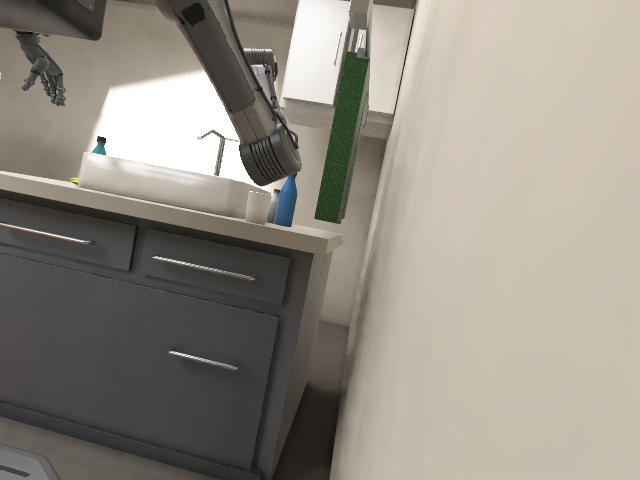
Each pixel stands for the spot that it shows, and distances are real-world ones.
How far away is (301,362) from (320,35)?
82.00 inches

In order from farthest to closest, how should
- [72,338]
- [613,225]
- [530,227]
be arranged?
[72,338]
[530,227]
[613,225]

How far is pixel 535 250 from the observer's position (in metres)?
0.121

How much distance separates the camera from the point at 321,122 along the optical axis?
2.659 m

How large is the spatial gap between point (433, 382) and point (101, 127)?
421.8cm

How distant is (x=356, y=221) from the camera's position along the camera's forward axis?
327.2 centimetres

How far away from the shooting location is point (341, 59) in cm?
236.1

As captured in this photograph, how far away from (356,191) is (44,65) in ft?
7.982

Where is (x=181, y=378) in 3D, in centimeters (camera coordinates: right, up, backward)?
(-47.4, -47.4, -120.7)

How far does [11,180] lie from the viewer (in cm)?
113.5

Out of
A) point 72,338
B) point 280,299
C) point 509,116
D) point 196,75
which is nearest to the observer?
point 509,116

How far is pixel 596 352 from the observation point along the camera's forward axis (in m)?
0.083

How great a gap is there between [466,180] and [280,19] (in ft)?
12.026

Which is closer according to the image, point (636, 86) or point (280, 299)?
point (636, 86)

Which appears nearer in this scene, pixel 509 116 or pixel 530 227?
pixel 530 227

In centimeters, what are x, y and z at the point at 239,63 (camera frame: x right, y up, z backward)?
(-14.2, 31.2, -62.3)

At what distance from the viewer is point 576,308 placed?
0.094 metres

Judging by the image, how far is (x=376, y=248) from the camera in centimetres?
122.7

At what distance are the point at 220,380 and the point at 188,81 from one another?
3.157 metres

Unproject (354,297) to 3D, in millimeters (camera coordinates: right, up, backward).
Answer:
(322, -537, -3294)

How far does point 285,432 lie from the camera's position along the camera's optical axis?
138.8 centimetres

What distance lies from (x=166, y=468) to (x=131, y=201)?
2.942ft

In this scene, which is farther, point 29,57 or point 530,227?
point 29,57
